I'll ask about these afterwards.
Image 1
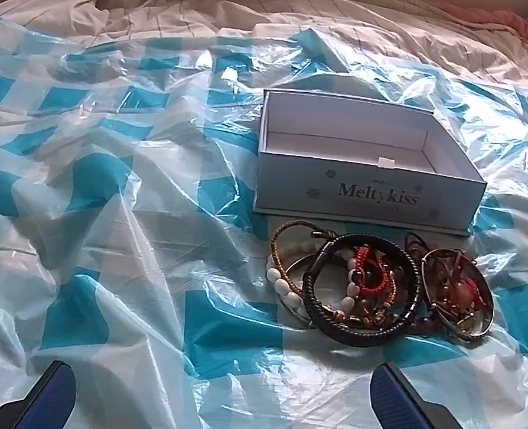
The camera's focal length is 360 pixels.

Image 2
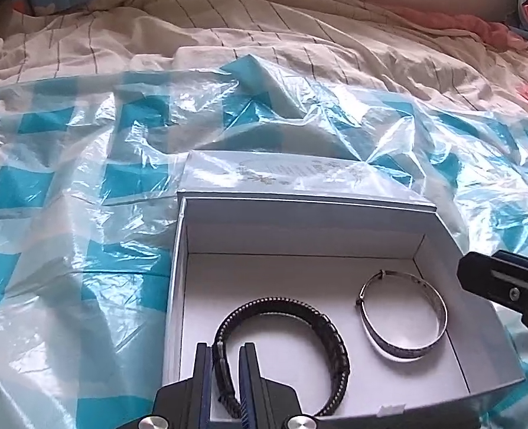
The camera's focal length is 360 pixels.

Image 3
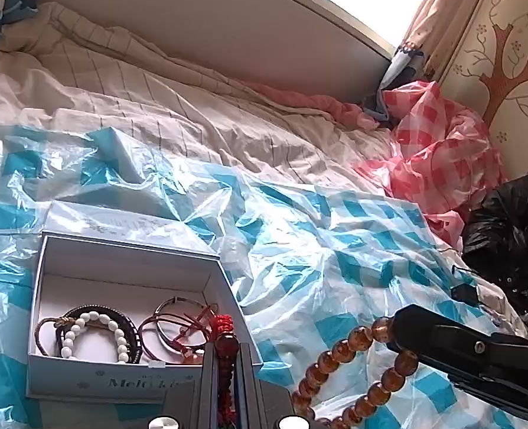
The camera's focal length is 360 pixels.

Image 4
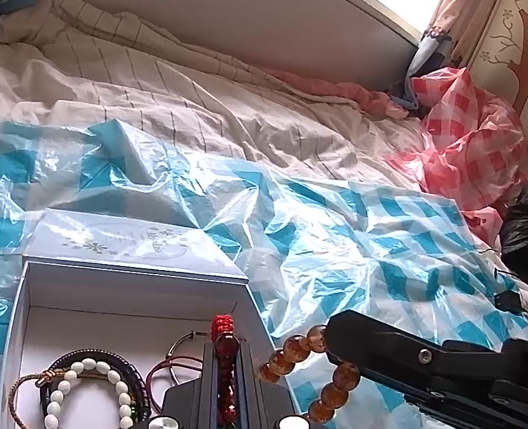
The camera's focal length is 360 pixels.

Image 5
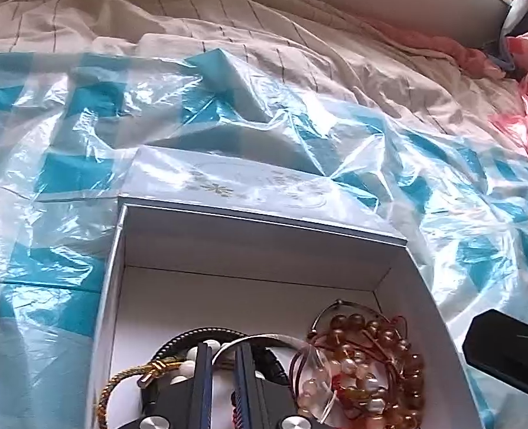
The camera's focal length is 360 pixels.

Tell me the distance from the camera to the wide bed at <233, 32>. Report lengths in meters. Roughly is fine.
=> 0.53 m
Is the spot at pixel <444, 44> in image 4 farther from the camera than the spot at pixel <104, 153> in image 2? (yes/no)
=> yes
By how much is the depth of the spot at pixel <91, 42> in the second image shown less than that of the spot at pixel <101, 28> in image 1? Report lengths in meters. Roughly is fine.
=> 0.11 m
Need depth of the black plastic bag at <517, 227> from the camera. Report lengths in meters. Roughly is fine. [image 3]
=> 0.92 m
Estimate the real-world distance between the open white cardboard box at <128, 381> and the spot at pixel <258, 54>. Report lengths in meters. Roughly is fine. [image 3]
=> 1.12 m
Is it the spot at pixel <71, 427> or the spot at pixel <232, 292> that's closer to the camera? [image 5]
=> the spot at pixel <71, 427>
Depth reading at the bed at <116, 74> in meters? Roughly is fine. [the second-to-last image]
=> 0.66 m
